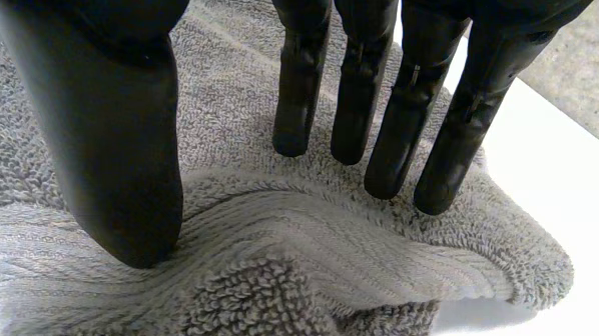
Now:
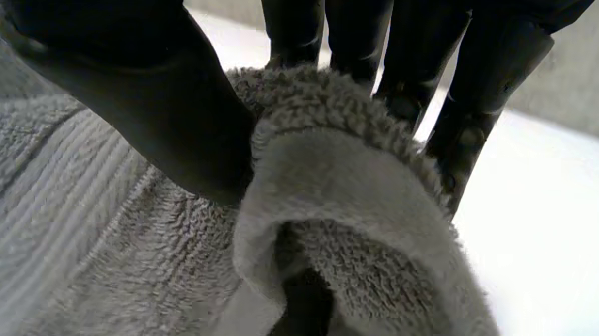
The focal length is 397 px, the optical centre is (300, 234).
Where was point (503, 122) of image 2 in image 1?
[569, 128]
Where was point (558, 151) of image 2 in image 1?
out of view
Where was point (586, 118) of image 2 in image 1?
out of view
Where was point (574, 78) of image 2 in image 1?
out of view
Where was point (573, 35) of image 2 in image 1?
out of view
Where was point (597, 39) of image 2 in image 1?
out of view
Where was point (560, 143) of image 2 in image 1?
out of view
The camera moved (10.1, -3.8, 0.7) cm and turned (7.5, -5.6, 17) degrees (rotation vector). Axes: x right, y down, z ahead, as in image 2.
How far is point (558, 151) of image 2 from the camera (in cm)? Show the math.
In image 1: out of view, so can't triangulate
Estimated depth ≈ 44.3 cm
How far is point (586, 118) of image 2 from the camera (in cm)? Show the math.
In image 1: out of view, so can't triangulate
Estimated depth ≈ 49.6 cm
